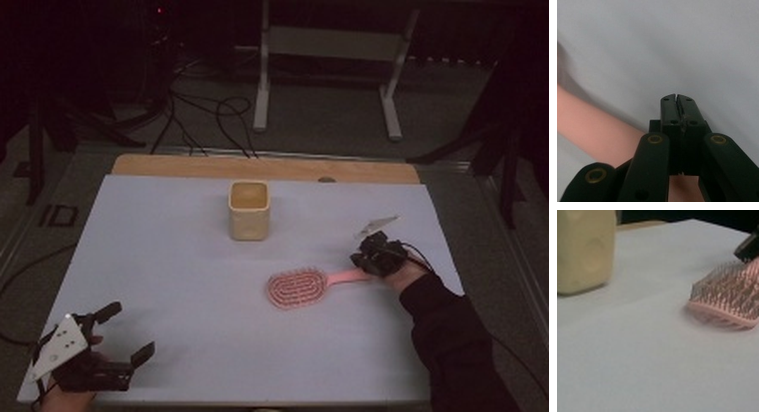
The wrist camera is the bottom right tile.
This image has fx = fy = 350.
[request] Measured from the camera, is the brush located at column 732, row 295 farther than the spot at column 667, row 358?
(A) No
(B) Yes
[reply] B
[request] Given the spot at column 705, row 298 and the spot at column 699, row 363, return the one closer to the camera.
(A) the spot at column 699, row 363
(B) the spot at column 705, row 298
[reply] A
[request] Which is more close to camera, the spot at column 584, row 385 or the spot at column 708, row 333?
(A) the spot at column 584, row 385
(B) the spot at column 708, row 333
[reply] A
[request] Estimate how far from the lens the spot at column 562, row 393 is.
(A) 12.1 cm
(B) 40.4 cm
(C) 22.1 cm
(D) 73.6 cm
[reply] C
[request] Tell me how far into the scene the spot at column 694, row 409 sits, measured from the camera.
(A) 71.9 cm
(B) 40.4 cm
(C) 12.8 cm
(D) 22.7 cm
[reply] D
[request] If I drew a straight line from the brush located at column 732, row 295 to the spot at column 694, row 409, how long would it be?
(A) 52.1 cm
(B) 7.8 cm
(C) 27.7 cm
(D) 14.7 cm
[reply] D
